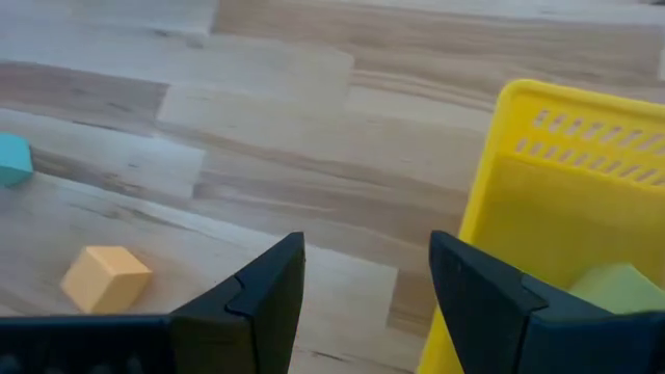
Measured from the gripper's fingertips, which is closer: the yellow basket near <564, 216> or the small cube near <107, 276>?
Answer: yellow basket
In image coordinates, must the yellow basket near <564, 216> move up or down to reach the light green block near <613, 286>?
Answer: down
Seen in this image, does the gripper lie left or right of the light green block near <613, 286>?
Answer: left
